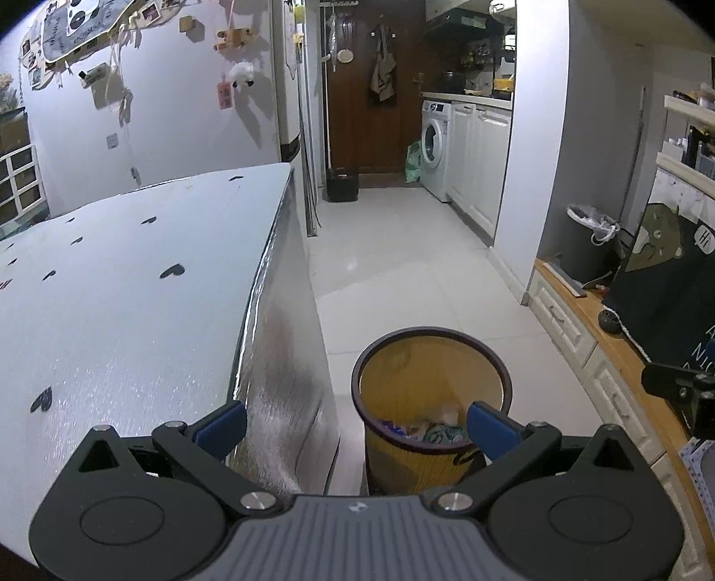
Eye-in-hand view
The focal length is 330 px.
Of the surface at x=343, y=161 and the surface at x=538, y=195, the camera is closer to the surface at x=538, y=195.
Measured in 3D, the distance from the surface at x=355, y=183 to the surface at x=86, y=273 is 8 feet.
Out of the surface at x=355, y=183 and the surface at x=86, y=273, the one further from the camera is the surface at x=355, y=183.
In camera coordinates, the surface at x=546, y=203 has a depth of 4 feet.
distance from the surface at x=343, y=161 to the surface at x=309, y=174 is roughly 4 feet
Taking depth into account, the surface at x=198, y=212 and the surface at x=546, y=203 are 4 feet apart.
The z-distance from the camera to the surface at x=309, y=174 is 6 feet.
